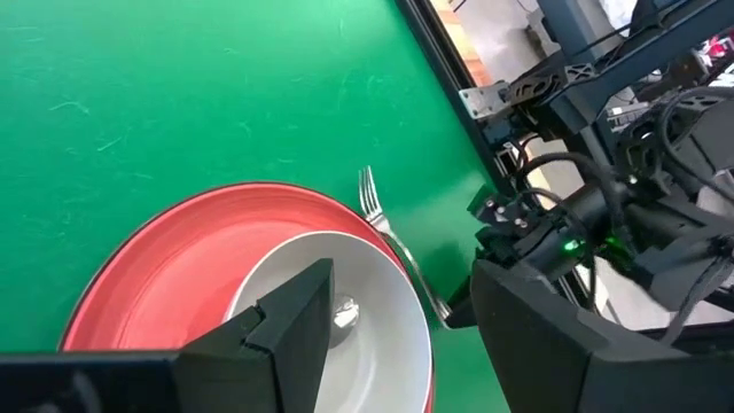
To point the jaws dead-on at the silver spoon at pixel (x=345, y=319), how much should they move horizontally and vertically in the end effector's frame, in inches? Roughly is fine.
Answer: Shift 1 inch to the left and 6 inches down.
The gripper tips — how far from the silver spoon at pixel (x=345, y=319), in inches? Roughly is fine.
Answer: I estimate 9 inches.
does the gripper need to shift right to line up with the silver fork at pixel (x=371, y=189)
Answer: No.
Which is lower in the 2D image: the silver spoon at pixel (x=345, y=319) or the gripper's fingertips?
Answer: The silver spoon at pixel (x=345, y=319) is lower in the 2D image.
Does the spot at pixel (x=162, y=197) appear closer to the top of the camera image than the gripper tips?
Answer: Yes.
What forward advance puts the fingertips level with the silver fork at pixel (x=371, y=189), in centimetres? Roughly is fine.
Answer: I'd say 29 centimetres.
